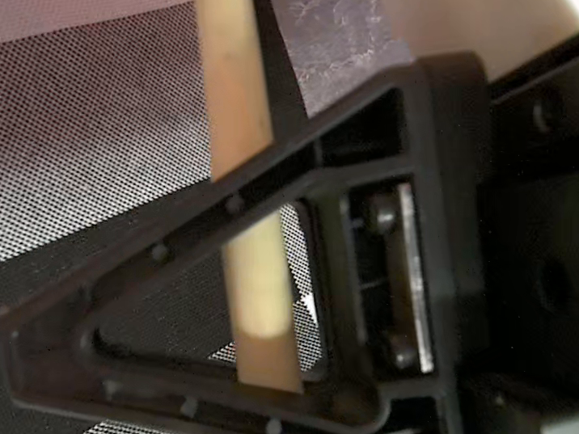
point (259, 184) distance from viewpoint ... 3.6 inches
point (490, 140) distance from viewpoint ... 3.4 inches
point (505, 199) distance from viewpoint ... 3.2 inches
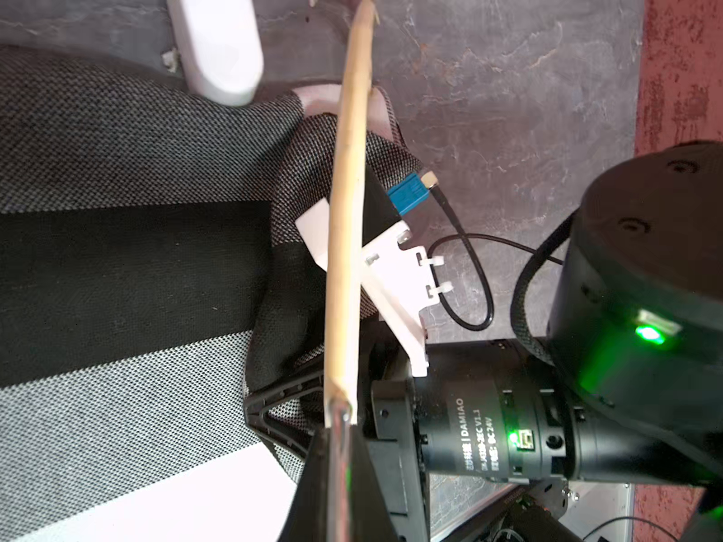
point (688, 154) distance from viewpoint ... 3.9 inches
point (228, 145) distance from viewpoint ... 6.4 inches
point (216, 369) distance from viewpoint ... 7.0 inches
